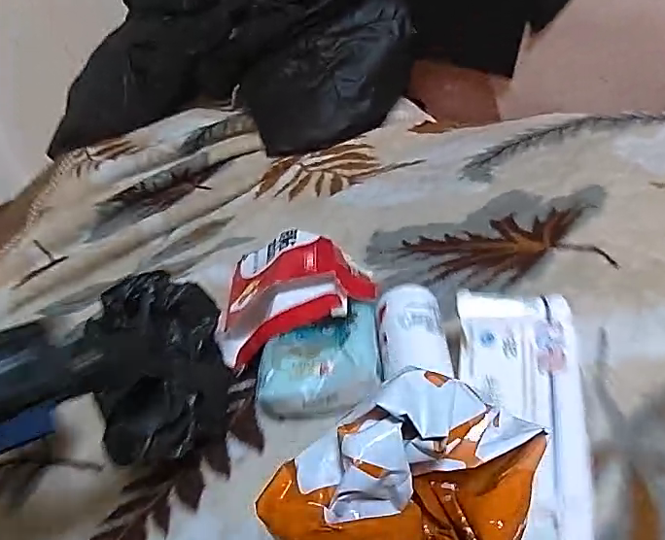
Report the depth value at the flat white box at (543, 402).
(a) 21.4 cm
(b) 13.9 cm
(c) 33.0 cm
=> (a)
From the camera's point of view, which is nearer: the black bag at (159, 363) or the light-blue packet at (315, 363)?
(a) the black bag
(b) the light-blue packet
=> (a)
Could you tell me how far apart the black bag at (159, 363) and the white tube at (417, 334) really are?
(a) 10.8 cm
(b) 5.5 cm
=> (a)
